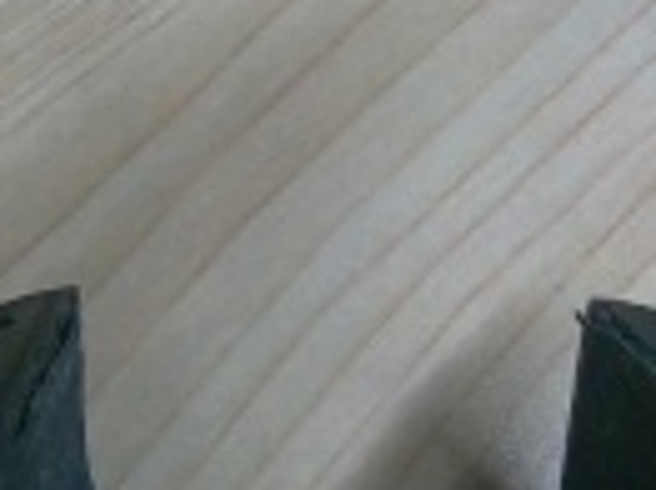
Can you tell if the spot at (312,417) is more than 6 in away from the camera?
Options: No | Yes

No

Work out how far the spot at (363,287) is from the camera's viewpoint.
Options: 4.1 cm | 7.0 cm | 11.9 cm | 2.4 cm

11.9 cm

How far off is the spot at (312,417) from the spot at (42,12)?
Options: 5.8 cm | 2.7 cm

5.8 cm

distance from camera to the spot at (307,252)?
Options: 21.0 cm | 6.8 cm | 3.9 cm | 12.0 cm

12.0 cm

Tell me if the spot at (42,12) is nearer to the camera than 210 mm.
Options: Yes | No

Yes

